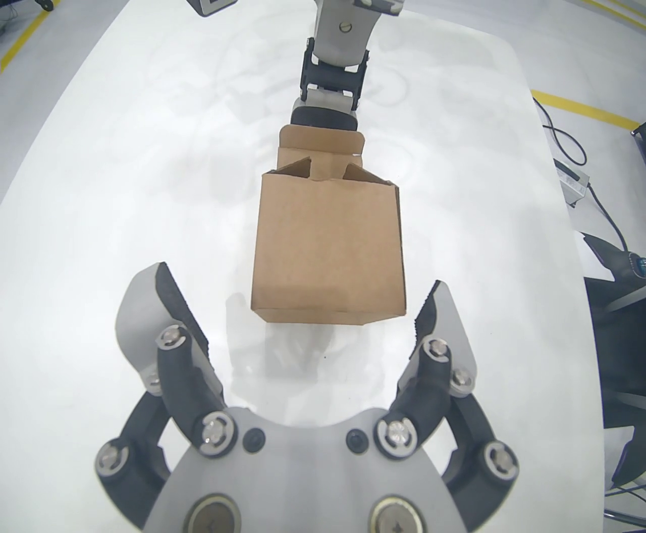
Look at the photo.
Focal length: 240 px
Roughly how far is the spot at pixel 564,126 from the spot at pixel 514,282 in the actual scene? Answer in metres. 1.618
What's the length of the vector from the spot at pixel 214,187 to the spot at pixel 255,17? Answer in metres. 0.270
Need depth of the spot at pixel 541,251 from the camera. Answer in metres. 0.240
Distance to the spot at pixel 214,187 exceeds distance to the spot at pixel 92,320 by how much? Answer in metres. 0.044
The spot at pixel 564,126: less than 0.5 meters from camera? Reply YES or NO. NO
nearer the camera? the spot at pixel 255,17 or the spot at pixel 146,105 spot at pixel 146,105
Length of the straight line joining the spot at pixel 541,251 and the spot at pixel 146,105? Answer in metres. 0.450
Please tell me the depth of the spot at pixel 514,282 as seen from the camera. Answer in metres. 0.227
